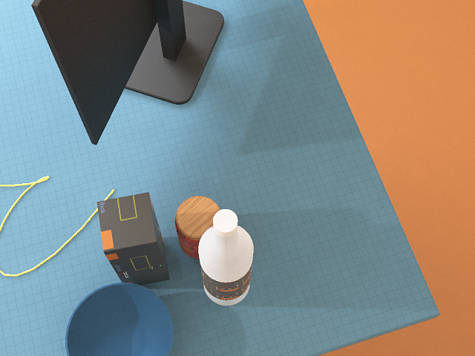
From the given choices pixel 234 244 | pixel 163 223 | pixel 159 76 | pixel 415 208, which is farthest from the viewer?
pixel 415 208

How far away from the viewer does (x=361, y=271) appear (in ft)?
3.534

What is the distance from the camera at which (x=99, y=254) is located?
3.558ft

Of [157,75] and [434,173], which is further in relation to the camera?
[434,173]

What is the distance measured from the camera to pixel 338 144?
116.9 centimetres

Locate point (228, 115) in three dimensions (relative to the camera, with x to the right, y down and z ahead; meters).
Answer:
(-0.017, -0.115, 1.191)

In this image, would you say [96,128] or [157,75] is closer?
[96,128]

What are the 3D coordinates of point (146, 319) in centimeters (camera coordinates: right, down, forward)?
(-14.4, 22.4, 103.4)

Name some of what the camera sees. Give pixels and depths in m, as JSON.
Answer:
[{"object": "jar", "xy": [194, 222], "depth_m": 0.991}]

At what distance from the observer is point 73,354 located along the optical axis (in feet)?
3.211

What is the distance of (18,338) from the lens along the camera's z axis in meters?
1.028

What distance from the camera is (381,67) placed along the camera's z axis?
2079 millimetres

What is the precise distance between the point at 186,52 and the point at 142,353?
558 mm

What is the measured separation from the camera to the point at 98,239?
1.094 metres

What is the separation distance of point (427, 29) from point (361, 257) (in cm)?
129.1

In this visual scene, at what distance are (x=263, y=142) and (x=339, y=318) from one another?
33.6 centimetres

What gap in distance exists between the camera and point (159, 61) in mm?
1224

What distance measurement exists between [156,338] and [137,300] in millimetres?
67
